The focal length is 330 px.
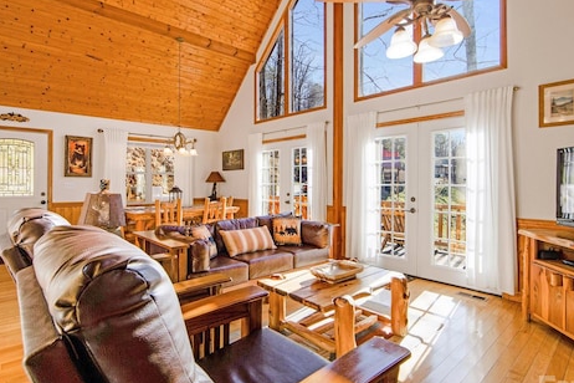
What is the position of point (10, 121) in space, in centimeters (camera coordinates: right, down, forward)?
(-418, -106, 475)

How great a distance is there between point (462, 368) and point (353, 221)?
253 cm

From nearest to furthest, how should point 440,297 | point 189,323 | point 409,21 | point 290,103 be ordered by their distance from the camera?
point 189,323, point 409,21, point 440,297, point 290,103

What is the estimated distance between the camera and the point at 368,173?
177 inches

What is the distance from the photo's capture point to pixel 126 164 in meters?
5.88

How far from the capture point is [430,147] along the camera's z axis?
13.1 feet

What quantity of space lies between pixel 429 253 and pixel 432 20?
2747mm

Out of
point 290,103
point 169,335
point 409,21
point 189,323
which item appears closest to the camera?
point 169,335

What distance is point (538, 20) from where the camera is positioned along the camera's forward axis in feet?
10.6

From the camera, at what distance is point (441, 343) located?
8.22 feet

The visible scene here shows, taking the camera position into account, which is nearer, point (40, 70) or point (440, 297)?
point (440, 297)

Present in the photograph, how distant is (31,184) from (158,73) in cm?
265

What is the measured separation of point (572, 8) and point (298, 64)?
11.3 ft

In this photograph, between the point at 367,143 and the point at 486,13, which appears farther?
the point at 367,143

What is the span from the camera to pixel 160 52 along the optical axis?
5081 millimetres

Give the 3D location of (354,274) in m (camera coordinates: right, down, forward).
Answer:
(0.51, 0.63, 2.59)

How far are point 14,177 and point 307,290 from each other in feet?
16.6

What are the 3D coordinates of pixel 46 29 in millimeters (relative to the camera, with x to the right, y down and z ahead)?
(-3139, -2113, 4096)

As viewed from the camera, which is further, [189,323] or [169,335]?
[189,323]

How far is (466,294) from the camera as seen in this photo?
11.7ft

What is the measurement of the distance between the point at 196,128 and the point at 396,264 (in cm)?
470

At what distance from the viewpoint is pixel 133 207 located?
5.84 meters

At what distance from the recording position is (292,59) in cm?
565
